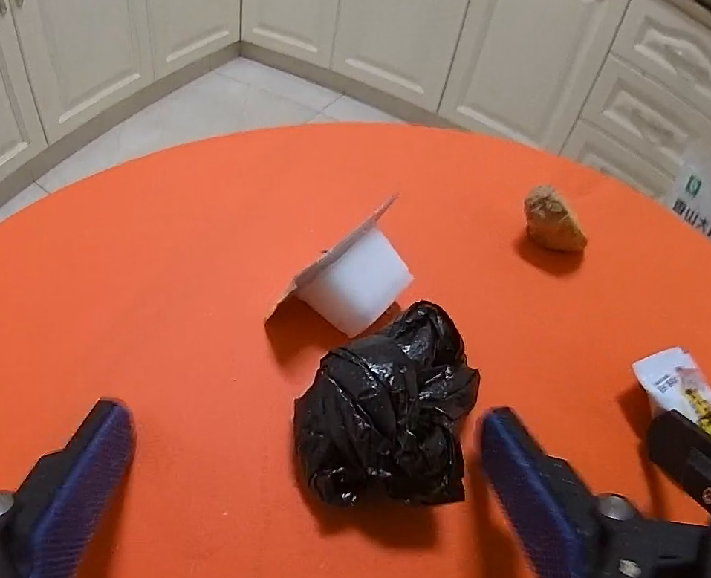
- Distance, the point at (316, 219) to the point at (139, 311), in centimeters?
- approximately 9.6 centimeters
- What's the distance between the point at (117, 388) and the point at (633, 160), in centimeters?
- approximately 143.1 centimeters
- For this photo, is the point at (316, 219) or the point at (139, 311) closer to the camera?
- the point at (139, 311)
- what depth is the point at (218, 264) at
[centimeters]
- approximately 20.6 centimeters
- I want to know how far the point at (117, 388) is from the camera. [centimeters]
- approximately 16.3 centimeters
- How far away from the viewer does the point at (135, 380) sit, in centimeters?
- approximately 16.7 centimeters
